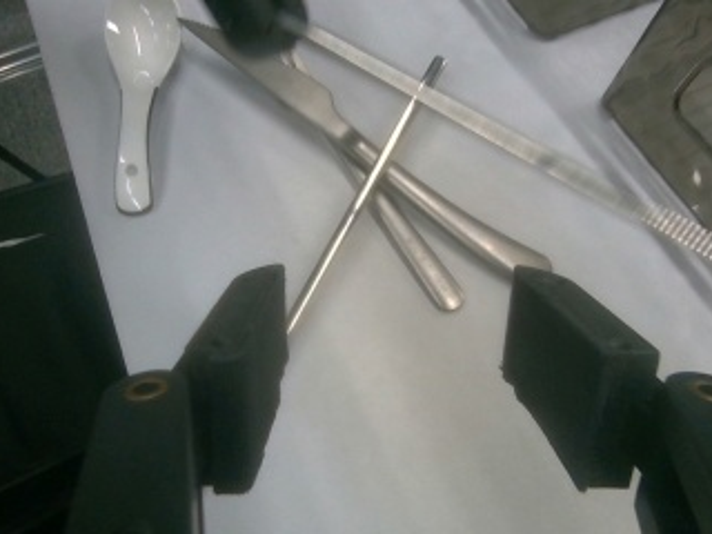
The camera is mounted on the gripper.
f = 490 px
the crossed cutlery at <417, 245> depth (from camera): 22.3 centimetres
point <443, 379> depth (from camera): 20.1 centimetres
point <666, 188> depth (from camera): 23.6 centimetres
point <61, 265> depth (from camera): 29.0 centimetres
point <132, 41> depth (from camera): 26.5 centimetres
